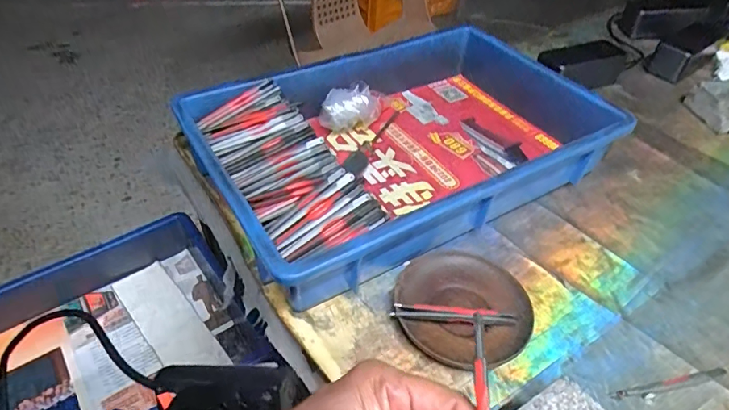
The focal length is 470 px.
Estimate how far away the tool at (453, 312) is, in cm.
39.7
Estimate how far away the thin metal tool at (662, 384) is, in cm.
37.0
